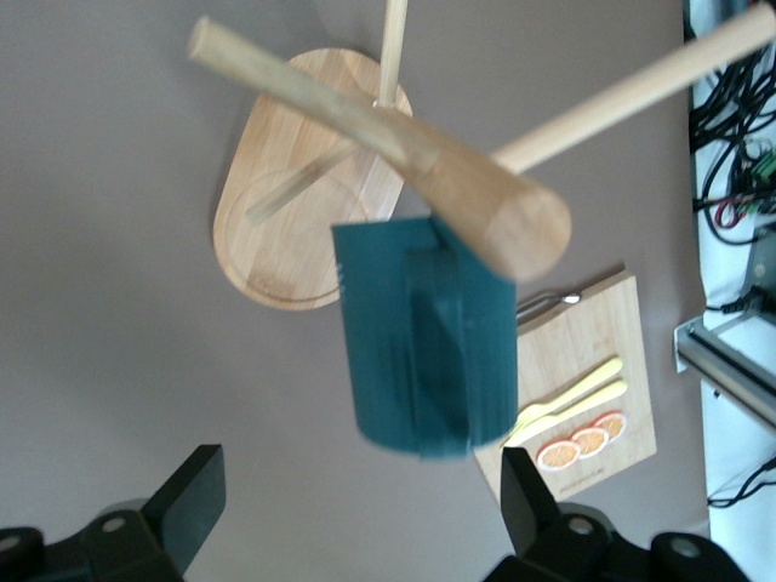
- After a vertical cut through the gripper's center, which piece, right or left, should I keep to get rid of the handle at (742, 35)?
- Left.
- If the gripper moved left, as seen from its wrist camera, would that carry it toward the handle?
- No.
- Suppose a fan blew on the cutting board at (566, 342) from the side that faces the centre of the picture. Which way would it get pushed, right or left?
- Right.
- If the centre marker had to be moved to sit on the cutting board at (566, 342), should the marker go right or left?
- Right.
